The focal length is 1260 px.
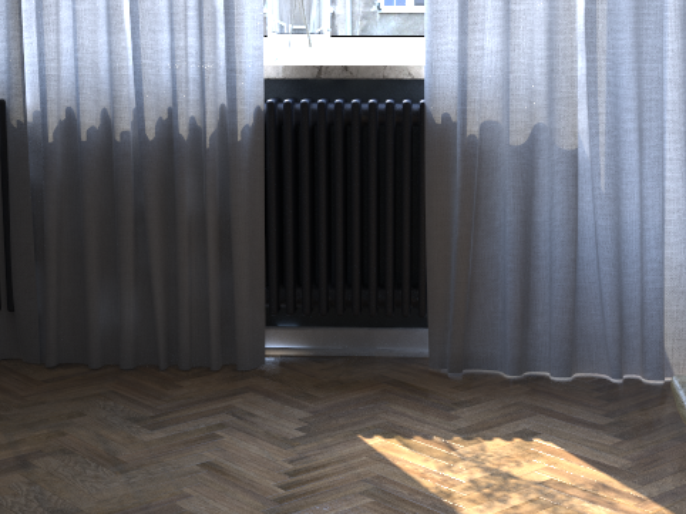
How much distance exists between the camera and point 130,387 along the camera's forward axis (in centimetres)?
335

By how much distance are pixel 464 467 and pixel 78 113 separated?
1.45 meters

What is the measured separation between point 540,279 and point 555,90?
0.52 meters

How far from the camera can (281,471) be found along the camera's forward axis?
8.93ft

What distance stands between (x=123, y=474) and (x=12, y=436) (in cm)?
40

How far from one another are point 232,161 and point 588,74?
3.18 ft

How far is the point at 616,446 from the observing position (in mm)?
2863

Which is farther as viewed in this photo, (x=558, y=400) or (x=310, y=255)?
(x=310, y=255)

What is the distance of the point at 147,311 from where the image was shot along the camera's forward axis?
3.54 meters

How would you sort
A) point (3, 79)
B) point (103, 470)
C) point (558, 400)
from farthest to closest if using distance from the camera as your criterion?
point (3, 79), point (558, 400), point (103, 470)

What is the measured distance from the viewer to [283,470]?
107 inches

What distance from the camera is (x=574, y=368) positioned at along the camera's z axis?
3.43m

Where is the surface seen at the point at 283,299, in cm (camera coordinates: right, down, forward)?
(-16, 12, 355)

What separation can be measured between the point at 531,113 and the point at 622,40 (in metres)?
0.30

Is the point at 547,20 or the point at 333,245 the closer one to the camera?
the point at 547,20

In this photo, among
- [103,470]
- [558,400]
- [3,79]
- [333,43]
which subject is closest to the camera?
[103,470]

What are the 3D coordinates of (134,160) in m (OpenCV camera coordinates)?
(-0.57, -0.26, 3.46)

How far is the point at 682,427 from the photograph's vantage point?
2.99 metres

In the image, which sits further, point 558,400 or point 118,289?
point 118,289

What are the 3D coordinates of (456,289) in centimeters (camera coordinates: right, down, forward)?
(31, 9, 340)

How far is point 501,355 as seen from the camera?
3.45 meters

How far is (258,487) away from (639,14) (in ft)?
5.15

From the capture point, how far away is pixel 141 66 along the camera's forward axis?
3.36 metres
